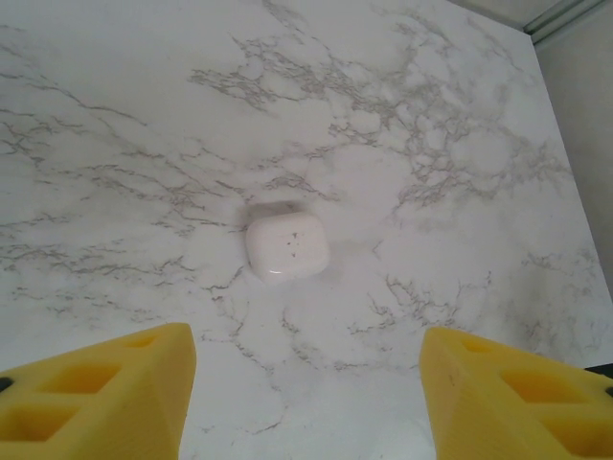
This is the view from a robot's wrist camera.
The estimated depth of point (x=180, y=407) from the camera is 8.8cm.
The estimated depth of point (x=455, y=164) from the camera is 40.3cm.
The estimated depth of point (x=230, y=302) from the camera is 24.0cm.
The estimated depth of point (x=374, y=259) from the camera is 31.2cm.
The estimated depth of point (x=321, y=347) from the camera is 26.6cm.
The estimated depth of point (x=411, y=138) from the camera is 37.4cm.
